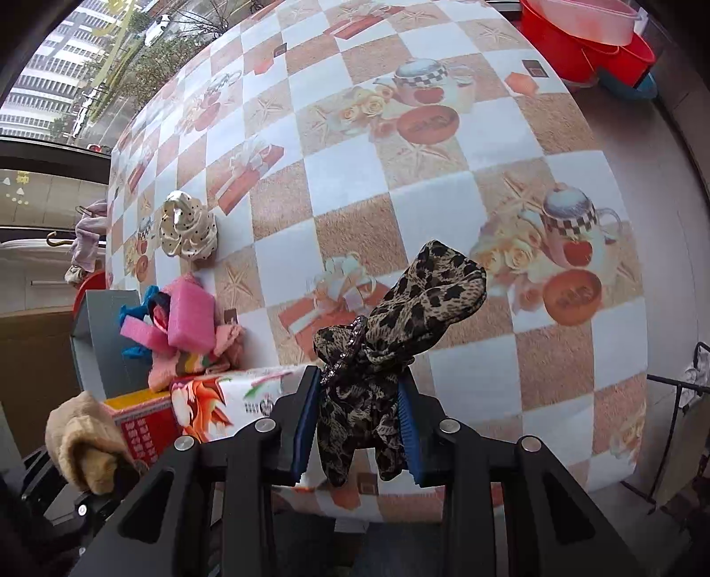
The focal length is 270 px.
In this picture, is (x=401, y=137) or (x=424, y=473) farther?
(x=401, y=137)

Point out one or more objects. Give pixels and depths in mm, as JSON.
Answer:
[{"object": "leopard-print bow", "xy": [391, 337], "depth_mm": 98}, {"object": "table", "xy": [355, 187], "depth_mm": 207}]

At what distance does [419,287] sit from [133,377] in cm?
39.4

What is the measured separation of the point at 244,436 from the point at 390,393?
0.192 ft

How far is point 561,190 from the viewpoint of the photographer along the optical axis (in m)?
0.15

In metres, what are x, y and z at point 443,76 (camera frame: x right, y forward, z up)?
(0.076, 0.173, 0.203)

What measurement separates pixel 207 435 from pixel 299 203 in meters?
0.22

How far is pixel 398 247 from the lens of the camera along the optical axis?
199 millimetres

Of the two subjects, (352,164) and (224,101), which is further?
(224,101)

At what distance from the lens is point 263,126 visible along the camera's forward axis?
23.7 cm

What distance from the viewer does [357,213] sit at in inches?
8.15

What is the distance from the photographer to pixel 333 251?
8.47 inches

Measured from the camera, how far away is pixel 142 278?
32.5cm

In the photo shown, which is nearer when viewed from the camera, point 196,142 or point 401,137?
point 401,137

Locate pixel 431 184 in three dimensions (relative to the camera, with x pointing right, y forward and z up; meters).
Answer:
(0.055, 0.187, 0.089)

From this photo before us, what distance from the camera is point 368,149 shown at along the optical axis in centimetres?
20.2

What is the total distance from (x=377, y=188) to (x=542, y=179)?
13.1 centimetres

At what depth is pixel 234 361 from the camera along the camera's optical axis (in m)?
0.25
